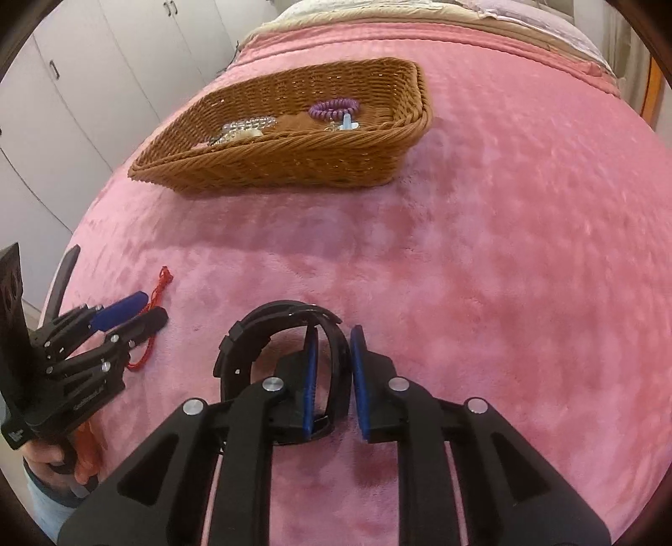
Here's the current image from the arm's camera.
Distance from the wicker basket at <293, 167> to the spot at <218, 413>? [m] 0.159 m
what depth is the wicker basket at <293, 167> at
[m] 0.172 m
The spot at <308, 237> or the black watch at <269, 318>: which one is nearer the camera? the black watch at <269, 318>
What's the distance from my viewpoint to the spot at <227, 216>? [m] 0.201 m
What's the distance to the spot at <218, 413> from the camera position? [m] 0.063 m
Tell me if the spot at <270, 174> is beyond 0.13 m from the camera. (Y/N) Y
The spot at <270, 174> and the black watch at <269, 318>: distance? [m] 0.128 m
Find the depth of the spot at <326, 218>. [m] 0.178 m
